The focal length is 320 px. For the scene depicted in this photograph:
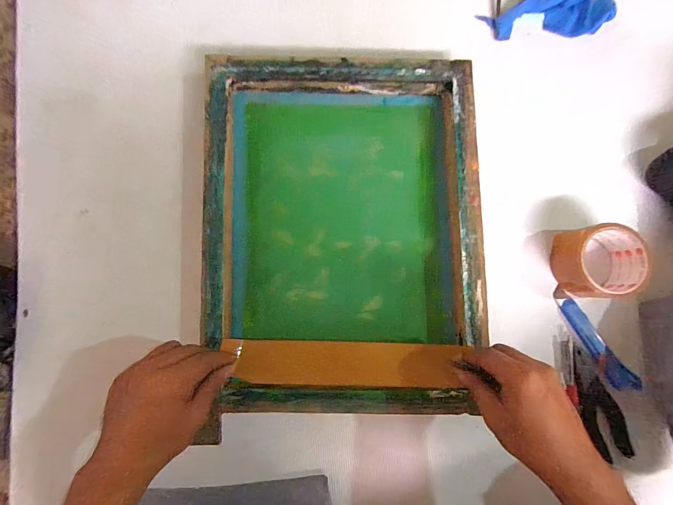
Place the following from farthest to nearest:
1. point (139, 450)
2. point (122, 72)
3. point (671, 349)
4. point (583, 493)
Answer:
point (122, 72)
point (671, 349)
point (139, 450)
point (583, 493)

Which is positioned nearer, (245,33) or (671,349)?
(671,349)

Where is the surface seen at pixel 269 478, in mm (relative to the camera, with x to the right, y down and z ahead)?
(-82, 275, 392)

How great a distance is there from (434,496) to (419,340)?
0.201 m

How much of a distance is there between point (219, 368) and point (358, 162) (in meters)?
0.316

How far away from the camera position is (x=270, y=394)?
376mm

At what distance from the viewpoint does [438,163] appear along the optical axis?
1.436 ft

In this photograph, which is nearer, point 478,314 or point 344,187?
point 478,314

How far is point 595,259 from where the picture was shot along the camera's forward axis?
0.431 metres

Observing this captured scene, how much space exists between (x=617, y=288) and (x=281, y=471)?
47.7cm

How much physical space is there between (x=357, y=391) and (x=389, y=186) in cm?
26.8

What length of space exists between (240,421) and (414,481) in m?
0.232

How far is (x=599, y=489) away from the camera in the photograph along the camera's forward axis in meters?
0.256

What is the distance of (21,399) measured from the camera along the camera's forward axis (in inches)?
16.45

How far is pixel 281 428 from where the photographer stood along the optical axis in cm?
41.0

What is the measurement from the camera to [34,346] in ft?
1.405

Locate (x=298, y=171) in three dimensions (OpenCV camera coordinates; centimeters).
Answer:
(-5.3, -11.3, 45.2)

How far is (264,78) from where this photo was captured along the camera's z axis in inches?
16.86

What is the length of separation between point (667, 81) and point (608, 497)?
52.7cm

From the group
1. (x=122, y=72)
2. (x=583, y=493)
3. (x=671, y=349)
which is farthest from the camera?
(x=122, y=72)

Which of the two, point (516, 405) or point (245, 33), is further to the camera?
point (245, 33)

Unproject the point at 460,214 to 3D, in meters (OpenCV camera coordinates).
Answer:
(0.156, -0.047, 0.406)

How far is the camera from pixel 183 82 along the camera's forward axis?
0.445 metres
